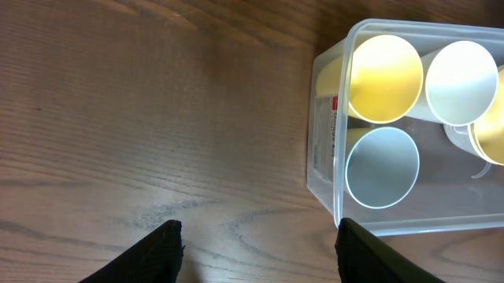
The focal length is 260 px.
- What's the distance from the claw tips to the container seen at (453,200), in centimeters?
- 40.1 cm
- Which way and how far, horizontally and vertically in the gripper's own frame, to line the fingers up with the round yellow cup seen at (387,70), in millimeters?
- right by 134 mm, up by 25 mm
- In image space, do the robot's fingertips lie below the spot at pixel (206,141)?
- yes
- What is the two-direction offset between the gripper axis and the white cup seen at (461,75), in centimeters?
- right by 19.8 cm, up by 2.3 cm
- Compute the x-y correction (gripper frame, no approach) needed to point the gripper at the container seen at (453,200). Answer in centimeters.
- right by 29.0 cm, down by 16.6 cm
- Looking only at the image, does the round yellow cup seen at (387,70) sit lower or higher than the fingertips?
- higher
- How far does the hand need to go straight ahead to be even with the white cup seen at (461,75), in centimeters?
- 17.6 cm
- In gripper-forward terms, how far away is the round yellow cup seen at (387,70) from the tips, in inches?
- 7.5 in
